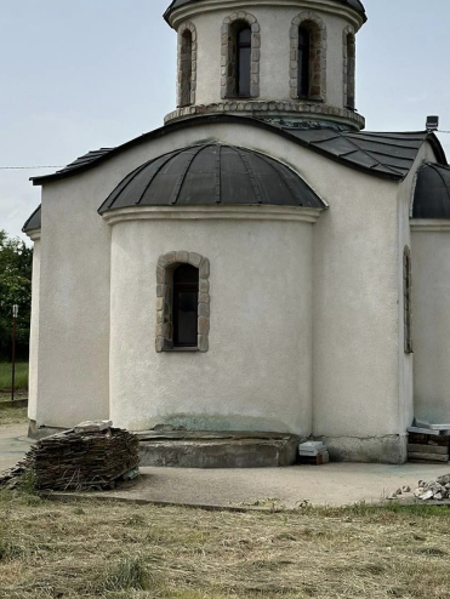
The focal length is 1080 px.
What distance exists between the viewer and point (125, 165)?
17399mm

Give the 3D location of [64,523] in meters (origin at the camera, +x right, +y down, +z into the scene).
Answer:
(-1.47, 2.05, 10.15)

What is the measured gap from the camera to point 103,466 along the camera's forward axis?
12.3 meters

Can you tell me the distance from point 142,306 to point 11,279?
40.9 metres

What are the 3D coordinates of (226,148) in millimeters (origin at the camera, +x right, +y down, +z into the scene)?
(16, -2246, 15988)

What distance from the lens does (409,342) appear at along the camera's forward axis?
16.3 metres

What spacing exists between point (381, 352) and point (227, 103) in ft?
17.1

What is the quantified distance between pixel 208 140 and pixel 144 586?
1026 centimetres

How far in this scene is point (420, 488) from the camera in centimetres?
1228

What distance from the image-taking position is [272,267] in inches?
605

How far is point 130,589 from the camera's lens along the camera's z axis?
294 inches

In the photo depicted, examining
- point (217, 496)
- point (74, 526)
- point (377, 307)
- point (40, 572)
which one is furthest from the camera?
point (377, 307)

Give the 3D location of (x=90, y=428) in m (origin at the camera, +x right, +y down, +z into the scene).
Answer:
(-1.55, 1.48, 12.62)

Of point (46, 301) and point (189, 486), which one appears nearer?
point (189, 486)

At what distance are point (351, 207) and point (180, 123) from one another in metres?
3.16

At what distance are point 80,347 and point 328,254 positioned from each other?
4350 mm

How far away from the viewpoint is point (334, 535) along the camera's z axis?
31.9 ft

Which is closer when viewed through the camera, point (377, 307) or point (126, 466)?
point (126, 466)

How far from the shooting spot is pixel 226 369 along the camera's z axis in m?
15.2

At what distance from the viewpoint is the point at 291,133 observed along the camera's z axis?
53.2 feet

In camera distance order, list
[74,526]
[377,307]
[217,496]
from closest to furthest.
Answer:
[74,526]
[217,496]
[377,307]

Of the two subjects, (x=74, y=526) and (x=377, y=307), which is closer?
(x=74, y=526)

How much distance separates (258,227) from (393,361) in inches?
106
